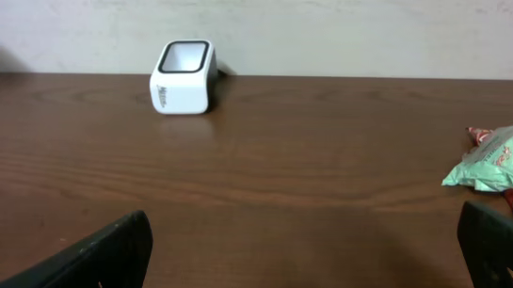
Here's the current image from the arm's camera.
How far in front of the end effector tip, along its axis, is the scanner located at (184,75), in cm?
37.3 centimetres
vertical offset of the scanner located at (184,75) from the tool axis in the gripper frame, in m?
0.055 metres down
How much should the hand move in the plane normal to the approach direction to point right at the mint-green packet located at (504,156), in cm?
21.6 centimetres right, 9.4 centimetres down
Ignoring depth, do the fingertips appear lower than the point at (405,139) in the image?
yes
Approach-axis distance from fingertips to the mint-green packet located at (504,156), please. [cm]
20.7 centimetres
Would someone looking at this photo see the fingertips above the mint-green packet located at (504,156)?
no
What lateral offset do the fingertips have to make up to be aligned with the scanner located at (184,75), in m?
0.175 metres left
